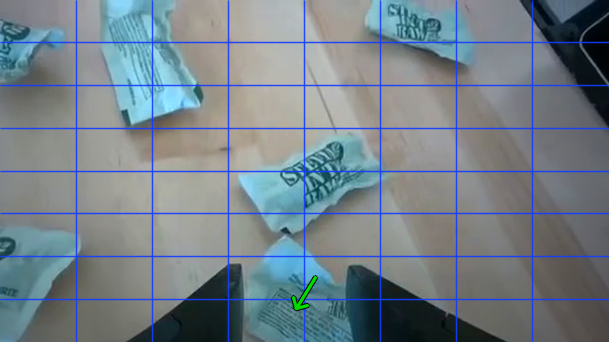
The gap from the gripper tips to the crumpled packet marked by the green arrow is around 1.2cm.
